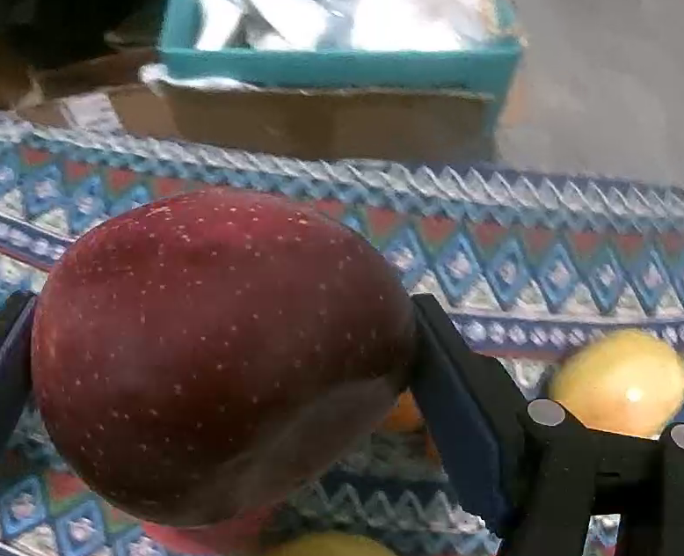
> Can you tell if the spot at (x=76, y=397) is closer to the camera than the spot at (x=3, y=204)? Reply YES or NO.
YES
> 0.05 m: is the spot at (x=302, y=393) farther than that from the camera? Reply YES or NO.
YES
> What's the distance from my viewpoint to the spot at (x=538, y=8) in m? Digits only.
1.078
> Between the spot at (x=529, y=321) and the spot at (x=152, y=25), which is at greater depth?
spot at (x=152, y=25)
